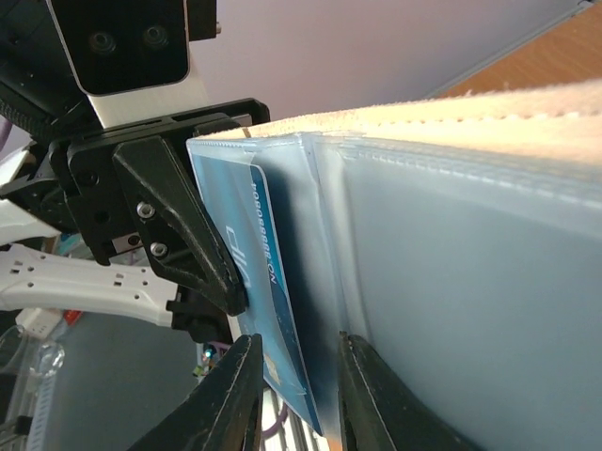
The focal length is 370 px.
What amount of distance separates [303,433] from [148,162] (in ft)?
1.355

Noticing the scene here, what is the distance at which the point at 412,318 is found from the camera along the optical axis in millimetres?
72

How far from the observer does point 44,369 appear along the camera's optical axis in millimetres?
714

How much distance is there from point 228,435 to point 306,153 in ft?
0.179

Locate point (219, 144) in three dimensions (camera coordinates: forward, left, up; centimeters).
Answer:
(10.4, 2.2, 2.2)

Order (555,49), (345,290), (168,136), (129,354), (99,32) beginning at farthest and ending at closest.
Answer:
(129,354), (555,49), (168,136), (99,32), (345,290)

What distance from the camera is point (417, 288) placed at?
6.9 centimetres

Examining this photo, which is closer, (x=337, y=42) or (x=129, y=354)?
(x=337, y=42)

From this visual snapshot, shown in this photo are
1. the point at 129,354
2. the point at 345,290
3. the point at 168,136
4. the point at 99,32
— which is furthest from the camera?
the point at 129,354

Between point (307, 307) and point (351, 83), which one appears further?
point (351, 83)

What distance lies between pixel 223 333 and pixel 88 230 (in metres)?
0.326

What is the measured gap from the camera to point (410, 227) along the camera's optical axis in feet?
0.216

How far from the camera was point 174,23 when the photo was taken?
0.128 m

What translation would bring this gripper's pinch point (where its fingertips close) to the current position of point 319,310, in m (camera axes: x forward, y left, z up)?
(0.003, -0.005, 0.011)

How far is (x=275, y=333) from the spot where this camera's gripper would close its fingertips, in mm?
19

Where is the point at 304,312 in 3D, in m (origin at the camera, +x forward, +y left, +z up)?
(0.105, -0.002, -0.025)

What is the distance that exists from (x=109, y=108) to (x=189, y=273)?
0.244 ft

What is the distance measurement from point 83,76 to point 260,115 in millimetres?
82

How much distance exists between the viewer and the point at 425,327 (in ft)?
0.229

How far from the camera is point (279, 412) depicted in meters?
0.464

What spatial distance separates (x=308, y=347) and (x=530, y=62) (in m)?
0.652

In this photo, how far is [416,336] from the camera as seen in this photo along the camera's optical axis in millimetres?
73

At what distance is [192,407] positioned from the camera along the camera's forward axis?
2.36 inches

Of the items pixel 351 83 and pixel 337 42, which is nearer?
pixel 337 42

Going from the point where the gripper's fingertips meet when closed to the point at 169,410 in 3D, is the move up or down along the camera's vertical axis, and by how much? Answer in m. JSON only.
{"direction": "down", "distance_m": 0.244}

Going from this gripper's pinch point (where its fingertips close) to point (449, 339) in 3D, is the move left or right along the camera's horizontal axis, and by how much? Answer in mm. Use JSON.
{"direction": "right", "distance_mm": 26}

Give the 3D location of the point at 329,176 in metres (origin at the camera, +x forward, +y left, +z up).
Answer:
(0.076, -0.006, 0.010)
